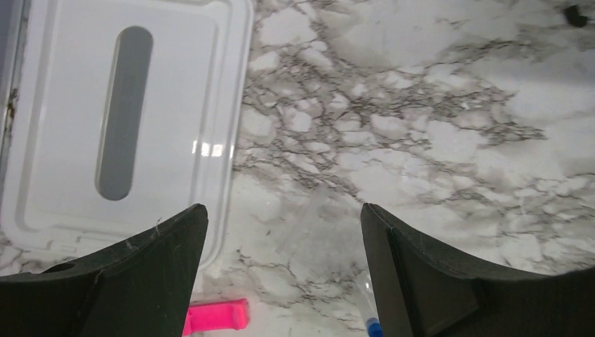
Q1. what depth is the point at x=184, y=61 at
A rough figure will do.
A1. about 296 mm

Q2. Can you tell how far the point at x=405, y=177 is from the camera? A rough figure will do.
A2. about 311 mm

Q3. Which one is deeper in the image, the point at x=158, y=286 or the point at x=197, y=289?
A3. the point at x=197, y=289

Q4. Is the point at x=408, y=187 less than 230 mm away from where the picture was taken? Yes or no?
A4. no

